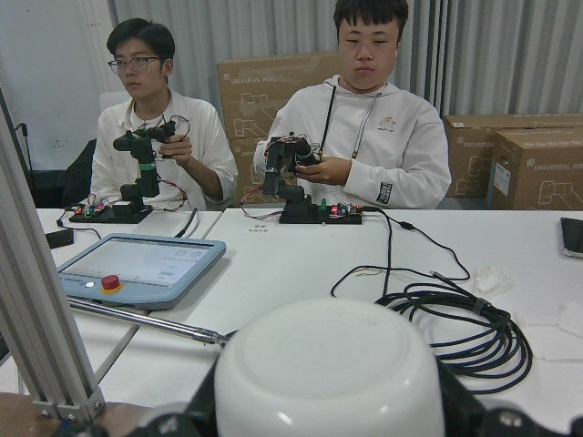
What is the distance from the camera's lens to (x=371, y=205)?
122.0cm

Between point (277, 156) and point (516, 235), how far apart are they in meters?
0.560

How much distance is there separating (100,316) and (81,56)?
313.6 centimetres

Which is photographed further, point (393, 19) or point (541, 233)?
point (393, 19)

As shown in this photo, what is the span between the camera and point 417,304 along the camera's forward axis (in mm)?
671

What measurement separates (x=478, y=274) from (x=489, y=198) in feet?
6.854

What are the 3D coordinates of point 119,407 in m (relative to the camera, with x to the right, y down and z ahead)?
(-0.185, 0.202, 0.451)

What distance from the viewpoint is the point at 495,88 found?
9.479 ft

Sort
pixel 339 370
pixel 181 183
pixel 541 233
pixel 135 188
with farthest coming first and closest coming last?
pixel 181 183 → pixel 135 188 → pixel 541 233 → pixel 339 370

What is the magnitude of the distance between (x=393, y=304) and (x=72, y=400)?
47.4 cm

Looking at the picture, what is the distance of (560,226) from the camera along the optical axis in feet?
2.983

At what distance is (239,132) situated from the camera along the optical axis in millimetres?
2769

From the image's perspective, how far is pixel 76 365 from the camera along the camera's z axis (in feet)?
1.369

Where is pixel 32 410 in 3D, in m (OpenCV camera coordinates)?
(-0.283, 0.208, 0.456)

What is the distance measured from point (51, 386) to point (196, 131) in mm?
1102

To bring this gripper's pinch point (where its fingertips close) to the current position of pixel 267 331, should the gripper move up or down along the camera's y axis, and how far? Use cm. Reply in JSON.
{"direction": "up", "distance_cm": 2.2}

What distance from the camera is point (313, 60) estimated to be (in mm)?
2587

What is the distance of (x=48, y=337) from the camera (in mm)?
391

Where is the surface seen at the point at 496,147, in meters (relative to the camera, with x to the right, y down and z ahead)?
(1.216, -0.423, 2.532)

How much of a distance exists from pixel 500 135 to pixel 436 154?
1.507 metres

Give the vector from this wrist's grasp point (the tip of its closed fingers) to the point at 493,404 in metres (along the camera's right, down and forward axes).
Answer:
(0.236, 0.173, 0.363)

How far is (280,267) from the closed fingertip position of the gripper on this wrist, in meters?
0.680

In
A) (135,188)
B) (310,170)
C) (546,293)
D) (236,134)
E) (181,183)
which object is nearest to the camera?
(546,293)

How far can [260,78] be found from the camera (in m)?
2.637

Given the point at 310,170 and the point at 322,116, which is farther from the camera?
the point at 322,116

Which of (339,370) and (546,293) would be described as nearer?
(339,370)

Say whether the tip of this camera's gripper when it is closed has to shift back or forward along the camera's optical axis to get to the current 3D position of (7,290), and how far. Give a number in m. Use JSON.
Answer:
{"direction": "forward", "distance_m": 0.212}
